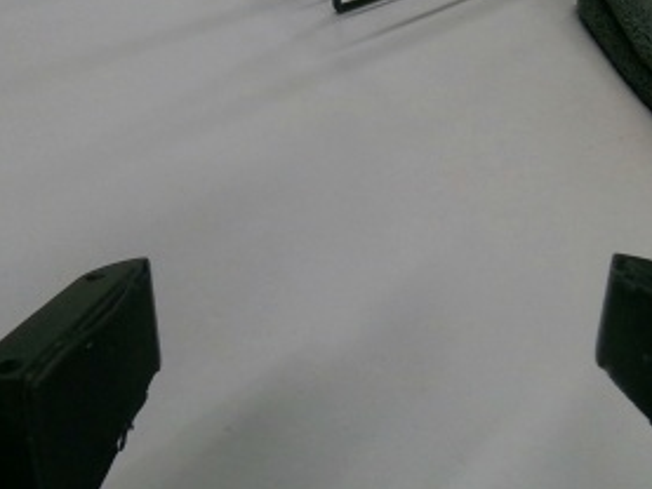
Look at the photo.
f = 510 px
Operator: If you measured from the camera, how much farther would the point at column 161, row 144 be than the point at column 92, row 304?
[1] 11 mm [2] 24 mm [3] 53 mm [4] 114 mm
Robot: [4] 114 mm
Operator: If you measured from the camera, how much farther would the point at column 424, row 48 be than the point at column 627, row 217?
[1] 126 mm [2] 58 mm
Robot: [2] 58 mm
Operator: If you measured from the camera, how much farther would the point at column 438, row 78 be than the point at column 260, row 193?
[1] 26 mm [2] 54 mm [3] 12 mm [4] 6 mm
Robot: [2] 54 mm
Operator: How far off is the point at column 323, row 466 from whoever took this picture?
[1] 126 mm [2] 240 mm
Robot: [1] 126 mm
Operator: I'm wondering how far the point at column 438, row 78 is from the point at column 424, row 48.
Robot: 25 mm
